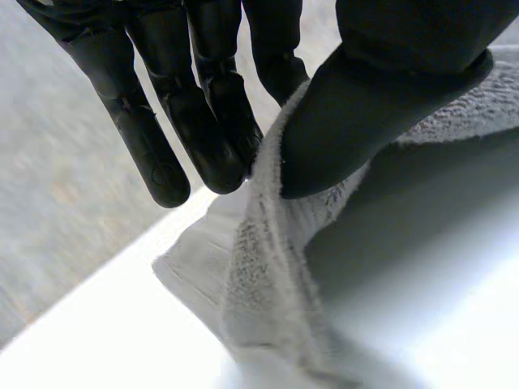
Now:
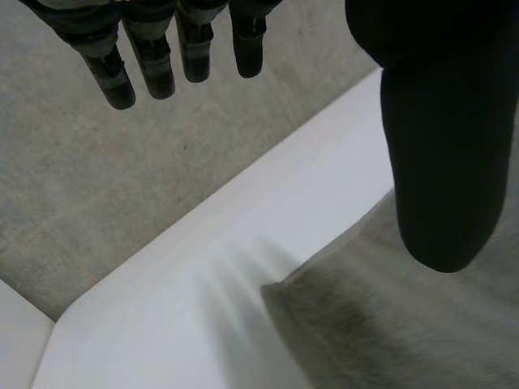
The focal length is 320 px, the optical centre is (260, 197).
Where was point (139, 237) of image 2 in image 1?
[82, 270]
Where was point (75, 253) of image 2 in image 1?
[11, 290]
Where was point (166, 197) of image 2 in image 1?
[110, 228]
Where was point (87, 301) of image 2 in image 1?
[22, 339]
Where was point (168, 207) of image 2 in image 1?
[112, 238]
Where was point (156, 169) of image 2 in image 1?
[99, 202]
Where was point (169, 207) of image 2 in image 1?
[113, 238]
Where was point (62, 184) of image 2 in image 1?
out of view
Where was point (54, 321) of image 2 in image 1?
out of view
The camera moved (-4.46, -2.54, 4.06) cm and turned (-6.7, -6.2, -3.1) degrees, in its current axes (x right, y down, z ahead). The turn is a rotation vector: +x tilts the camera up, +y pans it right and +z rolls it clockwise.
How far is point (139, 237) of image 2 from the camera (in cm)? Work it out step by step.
Match in image 1: (82, 270)
Lens distortion: small
Corrected for the turn = (82, 270) rotated by (6.7, 6.2, 3.1) degrees = (125, 221)
Shift in y = 221 - 237 = -16 px
Pixels from centre = 221 - 197 = 24 px
Depth = (focal length * move down - pixels from centre * move ahead) / shift = (320 * (-2.54) - 24 * 4.06) / (-16) = (-812.8 - 97.44) / (-16) = -910.24 / (-16) = 56.9 cm
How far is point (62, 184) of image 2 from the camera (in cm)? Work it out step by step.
Match in image 1: out of view, so can't triangulate
Depth by eye ~ 50.7 cm
